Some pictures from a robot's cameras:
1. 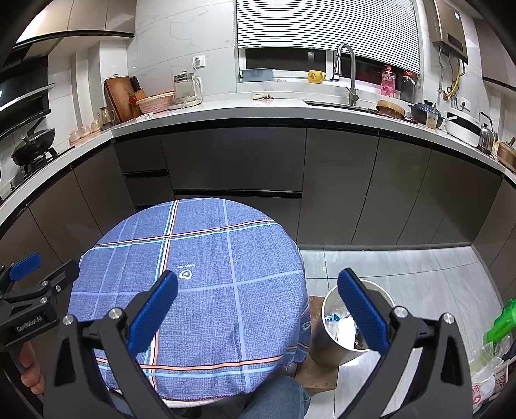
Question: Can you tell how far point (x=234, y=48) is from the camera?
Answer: Close to 101.3 cm.

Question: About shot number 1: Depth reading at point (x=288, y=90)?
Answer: Point (x=288, y=90) sits about 116.2 cm away.

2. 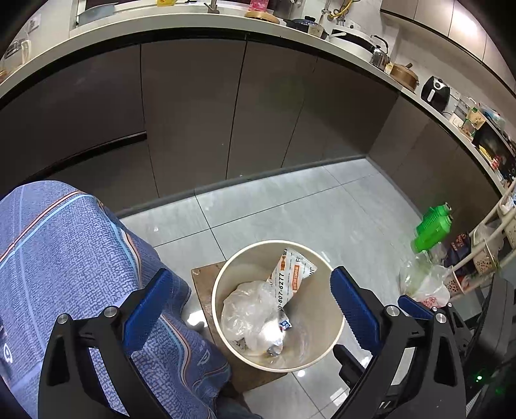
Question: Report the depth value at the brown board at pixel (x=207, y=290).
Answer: 47.3 cm or so.

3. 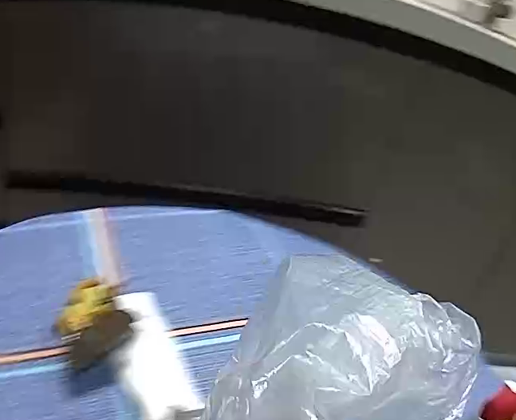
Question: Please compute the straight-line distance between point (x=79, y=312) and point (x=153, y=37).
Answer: Around 53.6 cm.

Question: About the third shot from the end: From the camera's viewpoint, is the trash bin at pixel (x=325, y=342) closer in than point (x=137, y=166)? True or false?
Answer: true

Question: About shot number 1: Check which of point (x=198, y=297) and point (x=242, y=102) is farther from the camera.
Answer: The farther one is point (x=242, y=102).

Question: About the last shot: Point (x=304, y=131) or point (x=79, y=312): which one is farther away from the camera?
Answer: Farther: point (x=304, y=131)

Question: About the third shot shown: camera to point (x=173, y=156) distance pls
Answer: The depth is 83.5 cm.

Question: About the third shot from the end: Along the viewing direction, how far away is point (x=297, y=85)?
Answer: 113.3 cm.

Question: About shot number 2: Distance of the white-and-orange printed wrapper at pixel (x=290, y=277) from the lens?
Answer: I'd estimate 31.6 cm.

